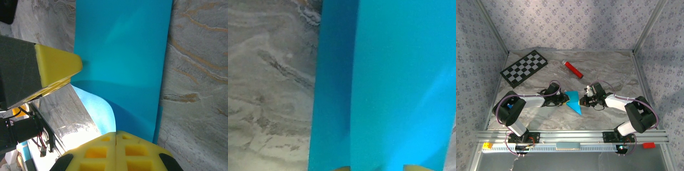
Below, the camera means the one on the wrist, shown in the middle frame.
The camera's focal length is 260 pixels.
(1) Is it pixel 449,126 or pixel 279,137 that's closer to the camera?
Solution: pixel 279,137
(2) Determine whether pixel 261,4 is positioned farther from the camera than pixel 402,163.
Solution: no
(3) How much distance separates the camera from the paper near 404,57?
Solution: 9.4 centimetres
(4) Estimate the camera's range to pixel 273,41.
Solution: 7.3 centimetres
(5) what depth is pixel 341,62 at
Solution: 8.5 centimetres
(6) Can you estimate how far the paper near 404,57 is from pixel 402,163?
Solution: 4.9 centimetres
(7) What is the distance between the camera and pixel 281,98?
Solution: 8.0 centimetres
